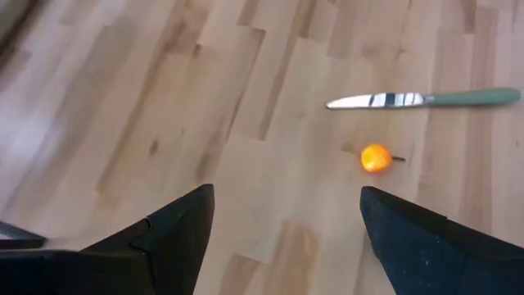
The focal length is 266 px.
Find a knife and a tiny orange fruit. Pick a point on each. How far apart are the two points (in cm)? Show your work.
Knife: at (422, 100), depth ≈ 31.4 cm
Tiny orange fruit: at (375, 158), depth ≈ 27.7 cm
Gap across the image ≈ 9.9 cm
Depth gap = 31.4 − 27.7 = 3.7 cm
Total distance = √(gap across the image² + depth gap²) = √(9.9² + 3.7²) = 10.6 cm
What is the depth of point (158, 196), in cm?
30.1
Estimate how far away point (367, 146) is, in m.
0.30
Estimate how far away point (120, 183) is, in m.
0.31
